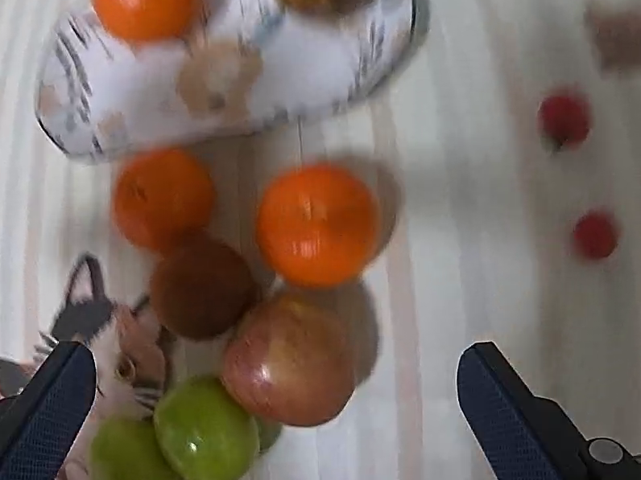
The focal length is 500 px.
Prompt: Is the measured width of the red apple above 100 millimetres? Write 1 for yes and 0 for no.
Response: 0

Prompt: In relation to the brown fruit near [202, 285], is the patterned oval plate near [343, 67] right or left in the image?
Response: right

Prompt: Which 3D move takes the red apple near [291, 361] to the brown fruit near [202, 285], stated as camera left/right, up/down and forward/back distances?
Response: left 44 millimetres, up 29 millimetres, forward 36 millimetres

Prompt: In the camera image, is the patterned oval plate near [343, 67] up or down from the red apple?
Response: up

